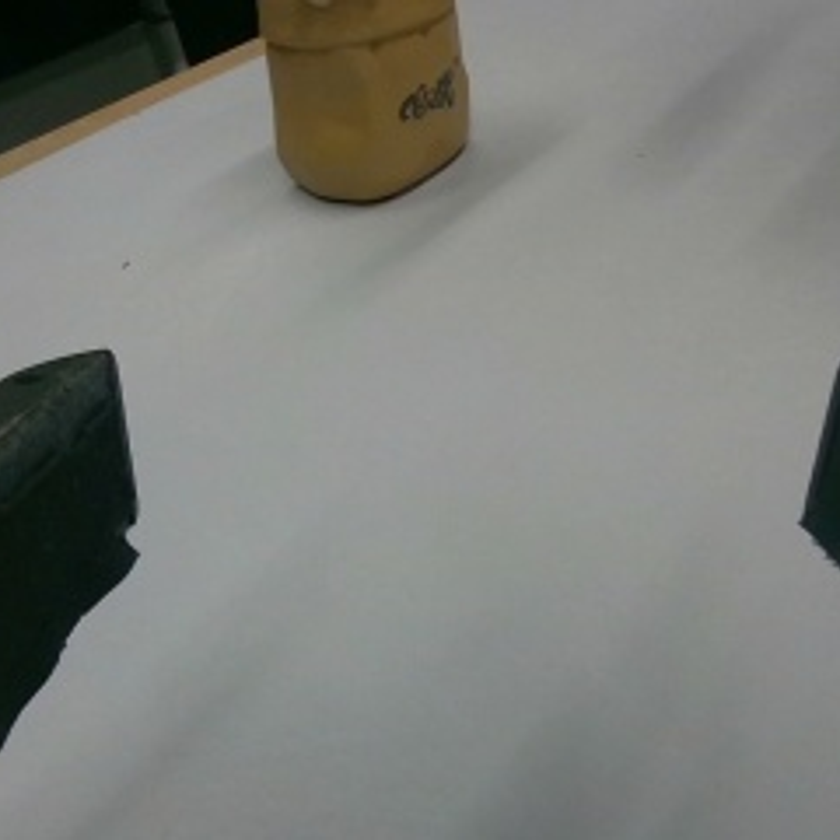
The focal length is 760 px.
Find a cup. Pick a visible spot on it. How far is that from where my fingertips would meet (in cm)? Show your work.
Where the fingertips would meet: pixel (484, 433), depth ≈ 11.2 cm
Cup: pixel (362, 96), depth ≈ 27.8 cm
Ahead = object depth - fingertip depth = 27.8 - 11.2 = 16.6 cm
Right of the fingertips ≈ -3.0 cm
Down from the fingertips ≈ -12.1 cm
Total distance = √(ahead² + right² + down²) = √(16.6² + (-3.0)² + (-12.1)²) = 20.8 cm
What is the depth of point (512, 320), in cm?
23.8
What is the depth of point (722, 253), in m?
0.248
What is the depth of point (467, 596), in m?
0.167
